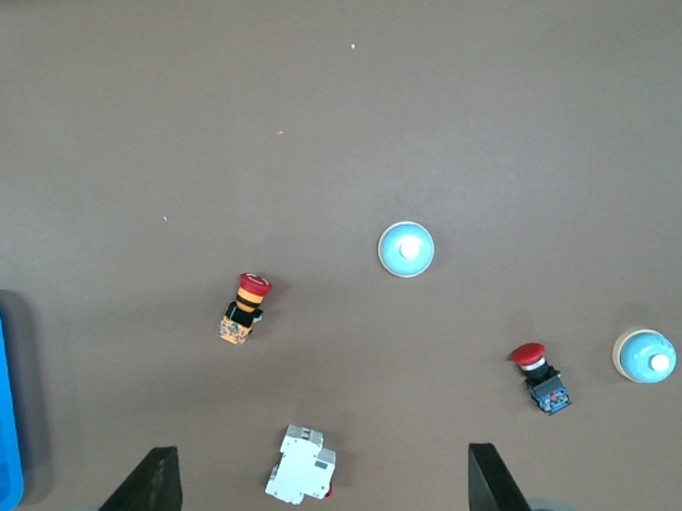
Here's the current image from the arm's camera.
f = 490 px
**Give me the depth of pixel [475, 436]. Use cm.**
Roughly 57.9cm

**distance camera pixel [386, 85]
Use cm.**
Roughly 56.7cm

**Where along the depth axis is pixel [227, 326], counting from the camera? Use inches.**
Roughly 21.8in

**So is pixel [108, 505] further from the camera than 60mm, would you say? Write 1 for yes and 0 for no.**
1

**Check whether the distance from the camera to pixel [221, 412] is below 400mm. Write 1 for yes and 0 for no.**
0

